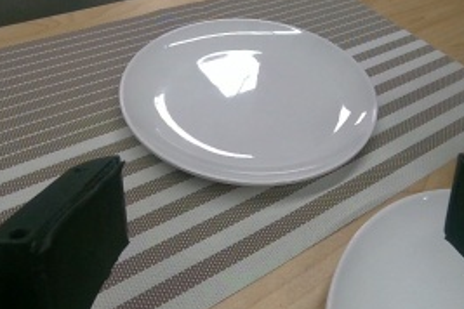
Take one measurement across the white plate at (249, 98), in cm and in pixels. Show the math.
Actual span ≈ 19.5 cm
Opposite edges: (120, 102), (376, 102)
Span in pixels = 376 − 120 = 256 px
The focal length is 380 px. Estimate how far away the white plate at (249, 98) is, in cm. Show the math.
Depth = focal length × actual span / span in pixels = 380 × 19.5 / 256 = 28.9 cm
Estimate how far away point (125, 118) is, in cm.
26.2
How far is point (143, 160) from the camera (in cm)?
26.3
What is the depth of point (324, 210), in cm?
24.5
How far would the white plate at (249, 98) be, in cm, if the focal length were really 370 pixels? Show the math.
Depth = focal length × actual span / span in pixels = 370 × 19.5 / 256 = 28.2 cm
